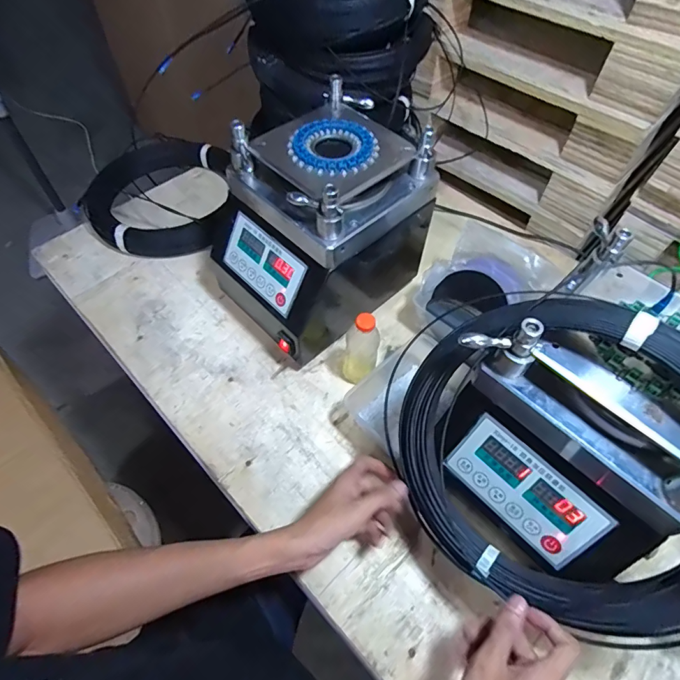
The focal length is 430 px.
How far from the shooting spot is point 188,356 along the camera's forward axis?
0.71m

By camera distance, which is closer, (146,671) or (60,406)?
(146,671)

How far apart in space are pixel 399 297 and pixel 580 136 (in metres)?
0.46

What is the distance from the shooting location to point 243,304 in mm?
774

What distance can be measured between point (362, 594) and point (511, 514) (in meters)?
0.21

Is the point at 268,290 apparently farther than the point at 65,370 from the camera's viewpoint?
No

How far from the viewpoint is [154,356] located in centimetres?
70.9

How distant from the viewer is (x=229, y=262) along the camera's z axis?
663mm

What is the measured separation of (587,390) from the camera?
0.40 meters

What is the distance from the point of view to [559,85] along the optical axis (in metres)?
0.82

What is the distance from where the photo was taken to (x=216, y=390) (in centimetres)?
67.8

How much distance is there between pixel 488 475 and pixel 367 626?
23.4 centimetres

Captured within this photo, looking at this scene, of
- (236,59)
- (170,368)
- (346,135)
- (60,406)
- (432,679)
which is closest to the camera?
(432,679)

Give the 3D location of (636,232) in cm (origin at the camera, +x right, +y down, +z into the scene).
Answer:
(56.7, -20.5, 82.5)

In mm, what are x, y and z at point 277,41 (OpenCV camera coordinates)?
(-114, -539, 780)

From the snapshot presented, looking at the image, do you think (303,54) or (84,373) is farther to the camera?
(84,373)

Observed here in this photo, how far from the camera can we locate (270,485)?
59.7 cm

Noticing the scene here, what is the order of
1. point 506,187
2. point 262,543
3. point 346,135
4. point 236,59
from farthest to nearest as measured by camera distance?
1. point 236,59
2. point 506,187
3. point 346,135
4. point 262,543

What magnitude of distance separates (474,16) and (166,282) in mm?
853

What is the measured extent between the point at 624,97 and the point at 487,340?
0.63 meters

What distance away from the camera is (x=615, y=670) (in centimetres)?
48.8

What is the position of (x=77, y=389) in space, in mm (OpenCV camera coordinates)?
(-946, 178, 1555)

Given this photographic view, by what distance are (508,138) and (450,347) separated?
722 mm
